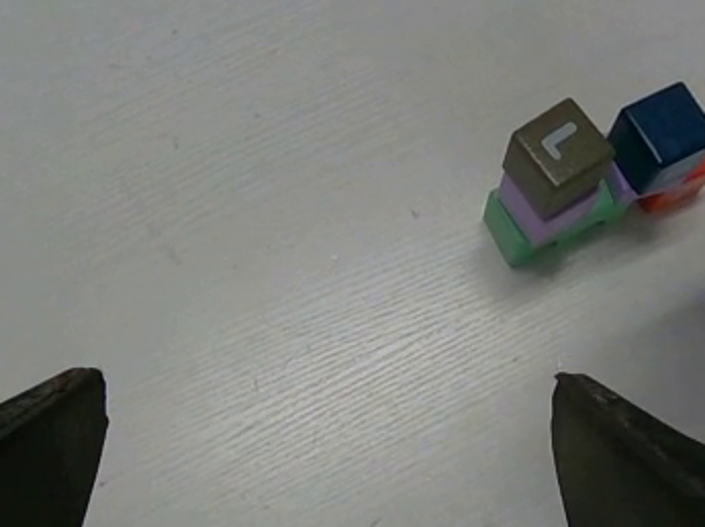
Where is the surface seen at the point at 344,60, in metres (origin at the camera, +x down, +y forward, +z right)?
(-0.106, 0.424, -0.004)

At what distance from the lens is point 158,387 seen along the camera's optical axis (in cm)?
37.2

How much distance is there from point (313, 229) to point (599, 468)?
0.284 metres

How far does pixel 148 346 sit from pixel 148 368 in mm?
11

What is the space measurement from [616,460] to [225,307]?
0.288m

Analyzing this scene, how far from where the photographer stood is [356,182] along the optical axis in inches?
15.78

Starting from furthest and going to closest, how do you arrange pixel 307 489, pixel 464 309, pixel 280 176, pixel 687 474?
pixel 280 176 > pixel 464 309 > pixel 307 489 > pixel 687 474

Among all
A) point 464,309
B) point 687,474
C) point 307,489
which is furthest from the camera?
point 464,309

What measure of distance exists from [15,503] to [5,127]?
0.355 metres

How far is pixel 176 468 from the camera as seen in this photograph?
1.179 feet

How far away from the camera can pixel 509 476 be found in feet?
1.151

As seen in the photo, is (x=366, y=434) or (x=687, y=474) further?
(x=366, y=434)

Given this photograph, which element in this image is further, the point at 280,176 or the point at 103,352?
the point at 280,176

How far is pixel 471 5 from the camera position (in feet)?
1.414

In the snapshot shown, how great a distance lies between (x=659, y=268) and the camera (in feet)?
1.243

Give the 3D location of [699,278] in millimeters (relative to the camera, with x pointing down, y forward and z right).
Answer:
(7, 376, 163)

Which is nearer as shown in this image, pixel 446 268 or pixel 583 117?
pixel 583 117

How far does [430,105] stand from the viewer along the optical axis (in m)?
0.413

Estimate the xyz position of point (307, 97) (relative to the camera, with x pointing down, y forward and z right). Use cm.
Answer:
(-8.5, 41.8, -2.3)

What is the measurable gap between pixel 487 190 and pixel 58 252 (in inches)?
8.42

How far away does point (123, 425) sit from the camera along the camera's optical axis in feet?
1.203

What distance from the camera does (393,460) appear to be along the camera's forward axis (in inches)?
14.01

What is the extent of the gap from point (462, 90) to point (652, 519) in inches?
13.34
